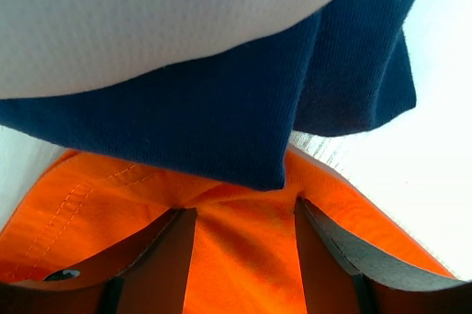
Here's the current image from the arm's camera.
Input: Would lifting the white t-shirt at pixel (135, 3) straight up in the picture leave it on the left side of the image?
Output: yes
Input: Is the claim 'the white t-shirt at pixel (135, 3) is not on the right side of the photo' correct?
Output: yes
